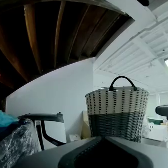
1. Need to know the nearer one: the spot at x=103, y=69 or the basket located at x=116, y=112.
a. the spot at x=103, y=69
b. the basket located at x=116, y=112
b. the basket located at x=116, y=112
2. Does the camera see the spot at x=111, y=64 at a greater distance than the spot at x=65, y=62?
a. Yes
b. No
a. Yes
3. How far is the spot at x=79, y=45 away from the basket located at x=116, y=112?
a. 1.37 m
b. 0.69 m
a. 1.37 m
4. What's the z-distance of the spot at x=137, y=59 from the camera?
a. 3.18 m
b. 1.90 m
b. 1.90 m
